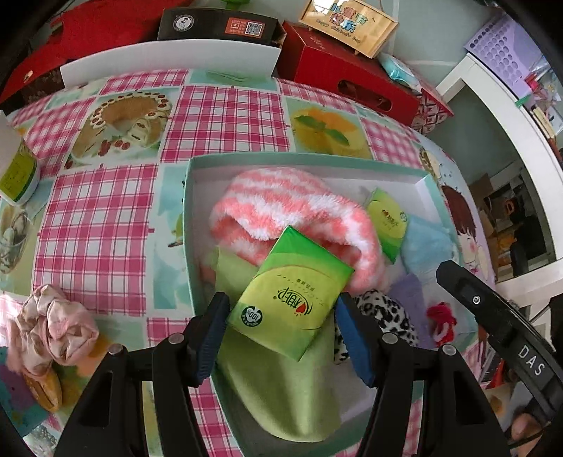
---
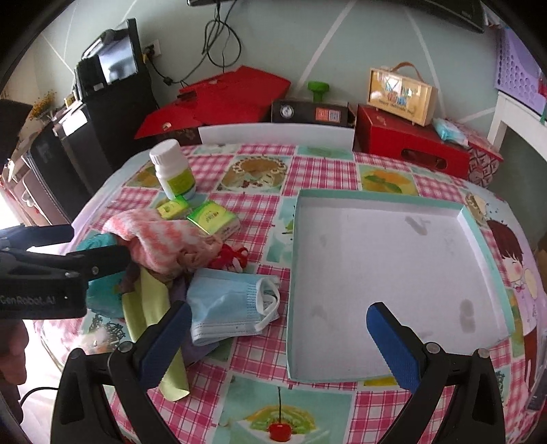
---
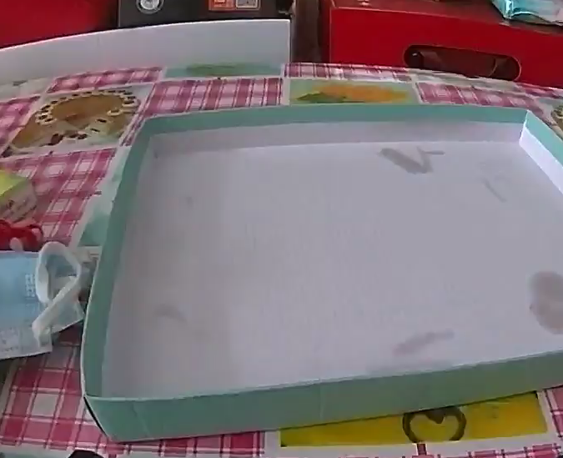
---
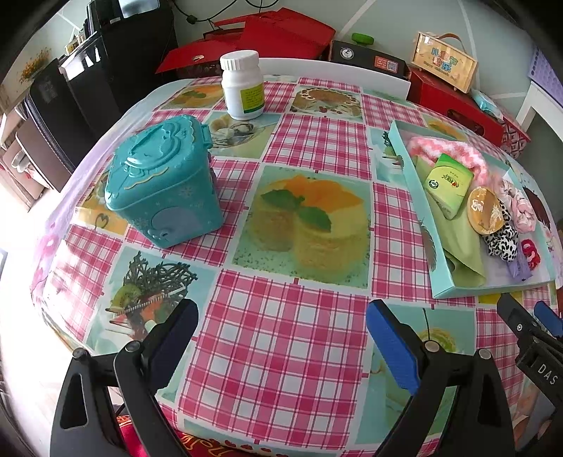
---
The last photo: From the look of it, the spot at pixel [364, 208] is 7.6 inches from the camera.
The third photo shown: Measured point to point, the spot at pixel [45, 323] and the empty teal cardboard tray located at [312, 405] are 4.7 inches apart.
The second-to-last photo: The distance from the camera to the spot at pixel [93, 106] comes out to 17.5 inches.
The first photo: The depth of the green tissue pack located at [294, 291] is 4.3 inches.
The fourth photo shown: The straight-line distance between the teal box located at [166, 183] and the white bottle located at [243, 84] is 7.9 inches.
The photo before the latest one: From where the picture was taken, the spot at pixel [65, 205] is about 12.6 inches away.
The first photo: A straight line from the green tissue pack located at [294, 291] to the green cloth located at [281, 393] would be 2.6 inches long.
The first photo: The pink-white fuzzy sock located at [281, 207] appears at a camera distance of 4.8 inches.
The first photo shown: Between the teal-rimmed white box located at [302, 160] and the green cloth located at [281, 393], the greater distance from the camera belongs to the teal-rimmed white box.
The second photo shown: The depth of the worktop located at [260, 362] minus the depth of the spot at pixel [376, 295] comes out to -1.1 inches.
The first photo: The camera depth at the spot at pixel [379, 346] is 2.8 inches.
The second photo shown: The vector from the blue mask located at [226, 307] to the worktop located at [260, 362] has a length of 2.5 inches.
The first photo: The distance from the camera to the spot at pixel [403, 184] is 9.6 inches.
